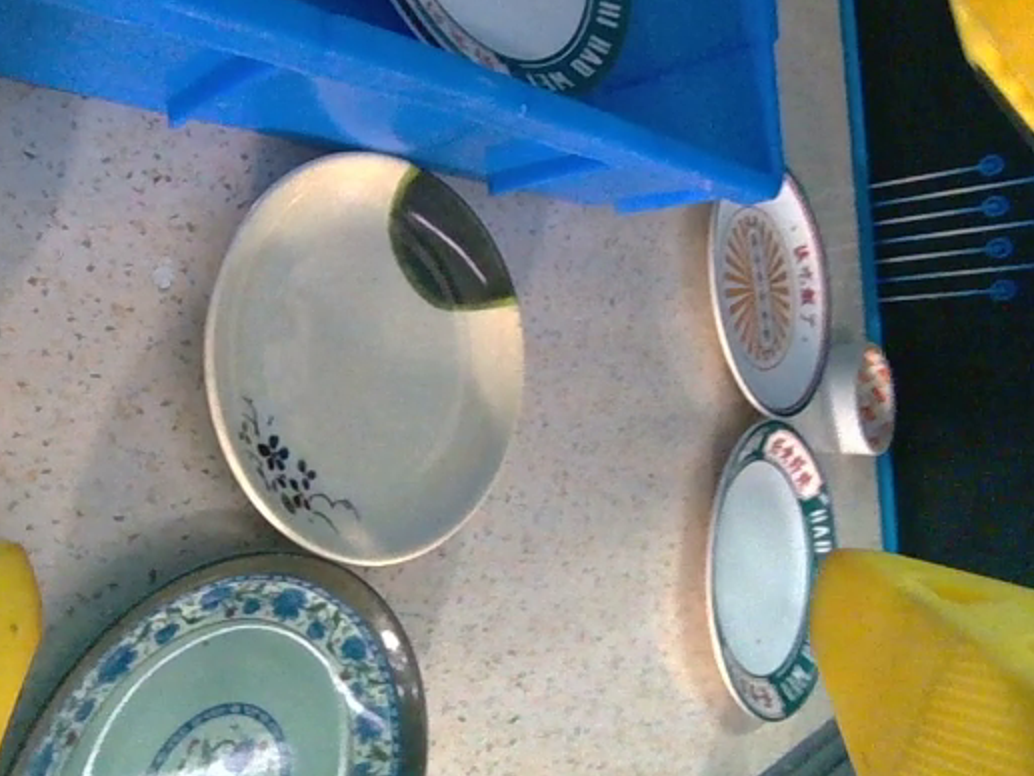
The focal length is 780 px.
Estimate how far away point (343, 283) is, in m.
0.299
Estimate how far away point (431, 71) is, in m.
0.204
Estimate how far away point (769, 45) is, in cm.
35.3
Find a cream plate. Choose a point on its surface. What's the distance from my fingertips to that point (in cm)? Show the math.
Where the fingertips would meet: at (420, 589), depth ≈ 9.3 cm
Cream plate: at (363, 325), depth ≈ 30.3 cm
Forward = object depth - fingertip depth = 30.3 - 9.3 = 21.0 cm
Right of the fingertips ≈ -1.9 cm
Down from the fingertips ≈ -2.6 cm
Straight-line distance = sqrt(forward^2 + right^2 + down^2) = sqrt(21.0^2 + (-1.9)^2 + (-2.6)^2) = 21.2 cm
